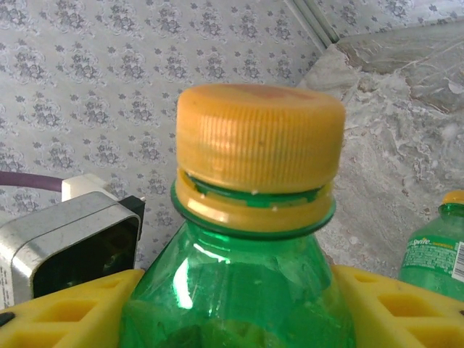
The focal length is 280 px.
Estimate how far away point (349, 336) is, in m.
0.070
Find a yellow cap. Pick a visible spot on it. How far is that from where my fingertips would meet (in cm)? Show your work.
Where the fingertips would meet: at (236, 281), depth ≈ 9.3 cm
Yellow cap: at (250, 138), depth ≈ 5.7 cm
Ahead = object depth - fingertip depth = 5.7 - 9.3 = -3.6 cm
Right of the fingertips ≈ 0.2 cm
Down from the fingertips ≈ -4.3 cm
Straight-line distance = √(ahead² + right² + down²) = √((-3.6)² + 0.2² + (-4.3)²) = 5.6 cm
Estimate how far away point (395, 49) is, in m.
0.479
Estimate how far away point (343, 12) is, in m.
0.590
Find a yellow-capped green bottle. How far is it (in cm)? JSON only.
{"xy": [242, 279], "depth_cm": 6.5}
